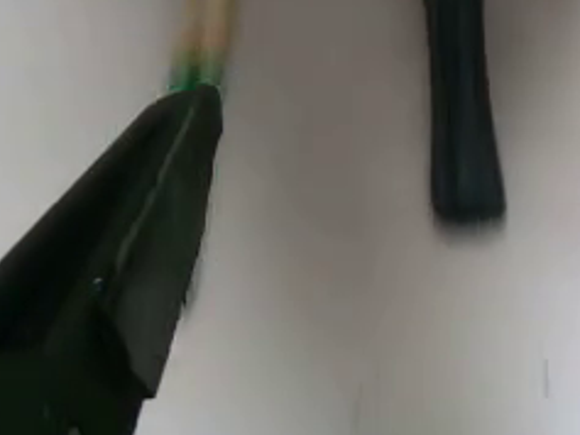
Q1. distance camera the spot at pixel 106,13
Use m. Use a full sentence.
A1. From the viewpoint of this photo, the spot at pixel 106,13 is 0.253 meters away.

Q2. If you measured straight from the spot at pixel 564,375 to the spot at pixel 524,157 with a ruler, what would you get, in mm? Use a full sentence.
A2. The direct distance between the spot at pixel 564,375 and the spot at pixel 524,157 works out to 66 millimeters.

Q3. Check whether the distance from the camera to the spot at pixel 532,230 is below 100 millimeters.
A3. no

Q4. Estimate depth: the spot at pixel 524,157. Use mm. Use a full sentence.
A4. The camera sees the spot at pixel 524,157 at a depth of 233 millimeters.

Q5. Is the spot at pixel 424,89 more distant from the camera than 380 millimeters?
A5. no

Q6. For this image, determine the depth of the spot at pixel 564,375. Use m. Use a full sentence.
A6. Looking through the camera, the spot at pixel 564,375 is about 0.232 meters away.

